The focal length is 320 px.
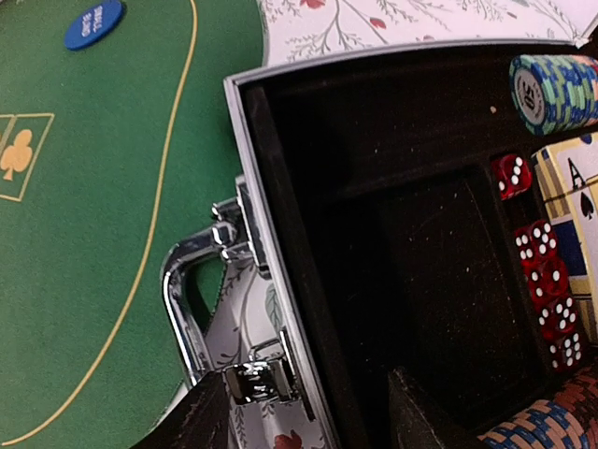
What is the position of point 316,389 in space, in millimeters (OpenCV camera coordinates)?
(4, 46, 80)

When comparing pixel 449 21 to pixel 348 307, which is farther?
pixel 449 21

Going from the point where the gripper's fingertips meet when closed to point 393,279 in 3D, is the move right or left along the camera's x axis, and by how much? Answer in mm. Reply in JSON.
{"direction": "right", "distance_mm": 33}

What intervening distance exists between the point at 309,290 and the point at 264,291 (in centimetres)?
3.7

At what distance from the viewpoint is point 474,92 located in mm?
120

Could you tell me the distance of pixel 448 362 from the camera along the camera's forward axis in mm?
105

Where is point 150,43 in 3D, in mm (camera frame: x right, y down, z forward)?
(-87, -105, 152)

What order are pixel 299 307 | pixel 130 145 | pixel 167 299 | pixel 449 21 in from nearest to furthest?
pixel 299 307
pixel 167 299
pixel 130 145
pixel 449 21

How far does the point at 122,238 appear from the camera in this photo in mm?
122

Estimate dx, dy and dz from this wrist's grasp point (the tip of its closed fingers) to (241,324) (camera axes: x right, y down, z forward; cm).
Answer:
(-2.4, -1.4, 2.3)

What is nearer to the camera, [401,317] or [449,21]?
[401,317]

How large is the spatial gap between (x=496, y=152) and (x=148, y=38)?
0.19 m

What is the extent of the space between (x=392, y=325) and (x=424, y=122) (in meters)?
0.08

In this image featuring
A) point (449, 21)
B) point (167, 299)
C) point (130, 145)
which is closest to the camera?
point (167, 299)

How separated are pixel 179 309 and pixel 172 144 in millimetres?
73

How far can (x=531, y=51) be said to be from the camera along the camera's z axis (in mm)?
113

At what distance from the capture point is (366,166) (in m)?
0.12

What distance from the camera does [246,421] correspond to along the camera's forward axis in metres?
0.10

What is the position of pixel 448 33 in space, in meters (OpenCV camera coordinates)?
(0.089, -0.115, 0.155)

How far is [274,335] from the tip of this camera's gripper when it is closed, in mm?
26

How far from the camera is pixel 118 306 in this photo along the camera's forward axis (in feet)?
0.38

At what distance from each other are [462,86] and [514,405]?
0.437 ft

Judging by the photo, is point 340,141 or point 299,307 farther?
point 340,141

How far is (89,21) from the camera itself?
15.7cm

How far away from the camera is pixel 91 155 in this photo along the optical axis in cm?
13.3

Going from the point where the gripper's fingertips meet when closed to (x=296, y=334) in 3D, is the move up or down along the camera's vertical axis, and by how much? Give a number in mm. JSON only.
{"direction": "up", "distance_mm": 22}

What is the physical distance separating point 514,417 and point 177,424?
0.370ft
